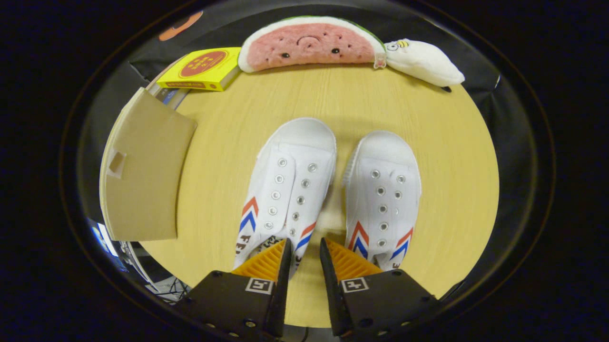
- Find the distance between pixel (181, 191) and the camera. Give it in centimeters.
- 21.0 cm
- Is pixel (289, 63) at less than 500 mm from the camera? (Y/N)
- Y
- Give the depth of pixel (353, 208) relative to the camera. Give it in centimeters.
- 13.8 cm
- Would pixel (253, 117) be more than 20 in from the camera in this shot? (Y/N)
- N
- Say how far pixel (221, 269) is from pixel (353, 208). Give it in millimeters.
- 231 mm
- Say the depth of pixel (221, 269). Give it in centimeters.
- 16.9 cm
